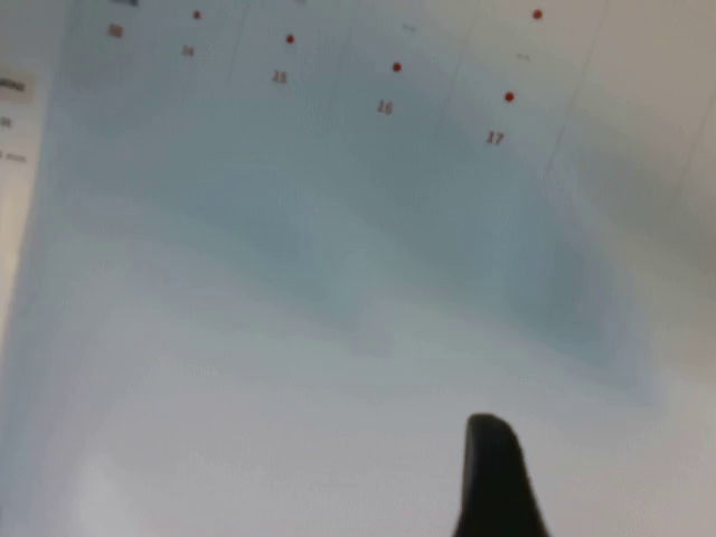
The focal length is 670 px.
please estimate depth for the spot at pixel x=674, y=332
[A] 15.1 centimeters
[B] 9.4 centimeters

[A]

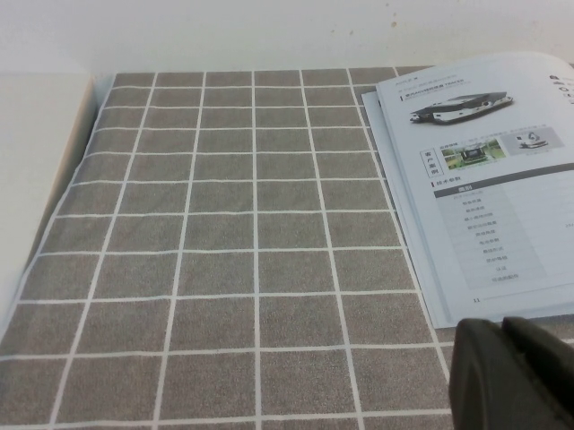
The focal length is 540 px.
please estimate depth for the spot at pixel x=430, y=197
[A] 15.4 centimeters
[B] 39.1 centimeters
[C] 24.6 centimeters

[B]

